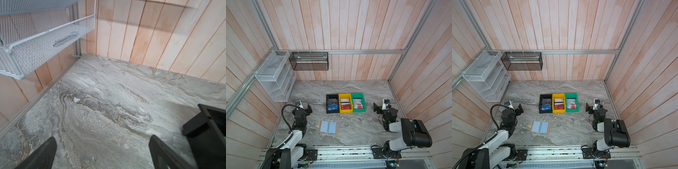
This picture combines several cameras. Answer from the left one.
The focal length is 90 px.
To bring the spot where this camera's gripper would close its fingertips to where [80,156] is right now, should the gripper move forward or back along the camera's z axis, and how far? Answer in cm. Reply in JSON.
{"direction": "forward", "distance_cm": 9.1}

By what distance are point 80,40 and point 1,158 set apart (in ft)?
1.552

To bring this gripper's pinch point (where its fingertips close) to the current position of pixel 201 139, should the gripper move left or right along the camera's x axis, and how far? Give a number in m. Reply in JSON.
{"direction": "right", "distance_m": 0.195}

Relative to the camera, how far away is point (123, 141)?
223mm

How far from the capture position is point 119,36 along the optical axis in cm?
44.2

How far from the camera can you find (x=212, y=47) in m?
0.423

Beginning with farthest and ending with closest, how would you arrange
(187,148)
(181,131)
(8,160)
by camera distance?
(181,131), (187,148), (8,160)

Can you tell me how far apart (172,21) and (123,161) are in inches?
18.28

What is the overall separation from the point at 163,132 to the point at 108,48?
0.393 meters

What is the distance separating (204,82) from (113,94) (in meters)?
0.412

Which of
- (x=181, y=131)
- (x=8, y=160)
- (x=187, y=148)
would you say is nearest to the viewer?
(x=8, y=160)

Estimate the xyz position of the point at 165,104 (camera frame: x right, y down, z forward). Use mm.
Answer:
(169, 62, 327)

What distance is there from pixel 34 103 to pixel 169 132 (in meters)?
0.373

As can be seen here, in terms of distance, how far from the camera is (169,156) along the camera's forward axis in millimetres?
71

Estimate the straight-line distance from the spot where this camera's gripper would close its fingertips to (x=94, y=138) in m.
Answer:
0.141

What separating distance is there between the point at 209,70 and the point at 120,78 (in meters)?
0.403

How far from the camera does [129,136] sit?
9.20 inches

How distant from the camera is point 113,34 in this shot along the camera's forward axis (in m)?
0.440

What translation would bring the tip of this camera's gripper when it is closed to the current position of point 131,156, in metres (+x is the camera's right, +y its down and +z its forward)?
(0.050, 0.092, 0.111)

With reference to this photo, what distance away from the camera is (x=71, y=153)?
0.185 metres

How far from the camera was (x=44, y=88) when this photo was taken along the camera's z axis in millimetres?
329

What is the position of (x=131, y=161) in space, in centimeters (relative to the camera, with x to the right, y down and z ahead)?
(3.6, 14.9, 19.7)

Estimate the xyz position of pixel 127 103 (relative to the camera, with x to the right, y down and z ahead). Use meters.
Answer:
(0.043, 0.058, 0.302)

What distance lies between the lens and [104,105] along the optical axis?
28.5 centimetres

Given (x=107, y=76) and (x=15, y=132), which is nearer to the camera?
(x=15, y=132)

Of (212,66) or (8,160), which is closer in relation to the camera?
(8,160)
